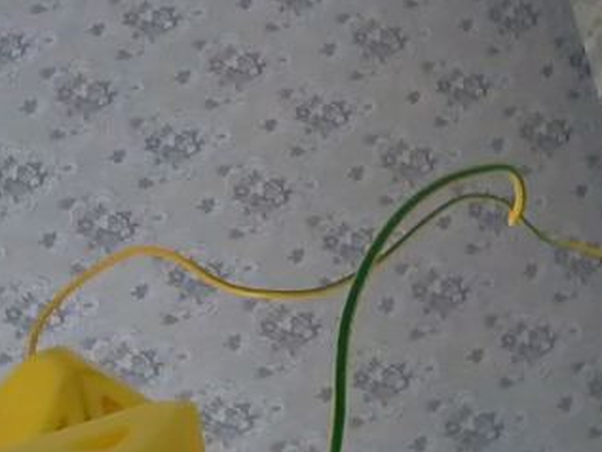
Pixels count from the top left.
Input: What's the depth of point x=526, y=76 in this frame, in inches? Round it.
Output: 26 in
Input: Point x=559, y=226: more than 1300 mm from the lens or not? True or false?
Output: false
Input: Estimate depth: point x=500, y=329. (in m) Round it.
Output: 0.63 m
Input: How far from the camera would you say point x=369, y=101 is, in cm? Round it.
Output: 66 cm
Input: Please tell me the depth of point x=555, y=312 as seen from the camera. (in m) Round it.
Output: 0.63 m
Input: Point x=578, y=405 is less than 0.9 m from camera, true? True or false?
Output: true
